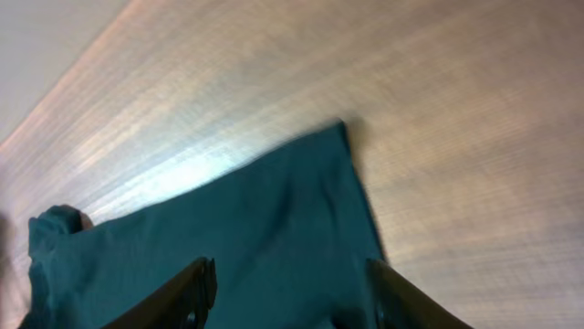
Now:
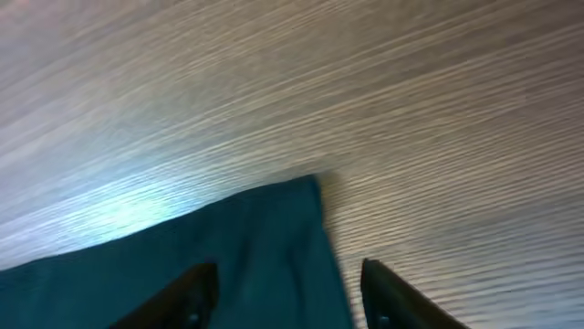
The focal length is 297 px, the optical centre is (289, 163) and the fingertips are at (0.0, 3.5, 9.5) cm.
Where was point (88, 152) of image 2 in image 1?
[173, 126]
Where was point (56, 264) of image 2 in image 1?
[158, 210]
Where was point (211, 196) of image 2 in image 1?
[264, 149]
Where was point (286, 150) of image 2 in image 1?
[320, 104]
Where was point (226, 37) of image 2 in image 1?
[269, 19]
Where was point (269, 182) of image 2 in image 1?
[308, 132]
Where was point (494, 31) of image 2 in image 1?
out of view
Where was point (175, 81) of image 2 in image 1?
[232, 61]
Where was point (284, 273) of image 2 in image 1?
[321, 204]
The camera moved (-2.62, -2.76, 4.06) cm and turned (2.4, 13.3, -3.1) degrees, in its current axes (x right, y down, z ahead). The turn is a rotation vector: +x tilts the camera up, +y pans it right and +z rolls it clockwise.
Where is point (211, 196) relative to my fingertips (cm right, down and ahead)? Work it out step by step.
Match in image 1: (264, 149)
Lens distortion: small
Corrected for the turn = (264, 149) rotated by (-2.4, -13.3, 3.1) degrees = (192, 158)
Shift in y = 158 − 196 = -38 px
Pixels from centre = 158 − 163 = -5 px
Depth = (focal length × move down − pixels from centre × move ahead) ÷ shift = (297 × (-2.76) − (-5) × 4.06) ÷ (-38) = (-819.72 − (-20.3)) ÷ (-38) = -799.42 ÷ (-38) = 21.0 cm
Right of the camera = (x − centre x) × depth ÷ focal length = (211 − 289) × 21.0 ÷ 297 = -5.5 cm
Down from the camera = (y − centre y) × depth ÷ focal length = (196 − 163) × 21.0 ÷ 297 = 2.3 cm
From the fingertips = (right, down, depth) − fingertips = (-5.5, 2.3, 21.0) − (0.0, 3.5, 9.5) = (-5.5, -1.2, 11.5) cm
Between the fingers? no
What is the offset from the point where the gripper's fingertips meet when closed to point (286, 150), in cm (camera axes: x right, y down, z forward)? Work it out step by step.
Match in image 1: (320, 104)
Lens distortion: small
Corrected for the turn = (320, 104) rotated by (-2.4, -13.3, 3.1) degrees = (254, 117)
Shift in y = 117 − 150 = -33 px
Pixels from centre = 117 − 163 = -46 px
Depth = (focal length × move down − pixels from centre × move ahead) ÷ shift = (297 × (-2.76) − (-46) × 4.06) ÷ (-33) = (-819.72 − (-186.76)) ÷ (-33) = -632.96 ÷ (-33) = 19.2 cm
Right of the camera = (x − centre x) × depth ÷ focal length = (286 − 289) × 19.2 ÷ 297 = -0.2 cm
Down from the camera = (y − centre y) × depth ÷ focal length = (150 − 163) × 19.2 ÷ 297 = -0.8 cm
From the fingertips = (right, down, depth) − fingertips = (-0.2, -0.8, 19.2) − (0.0, 3.5, 9.5) = (-0.2, -4.3, 9.7) cm
Between the fingers? no
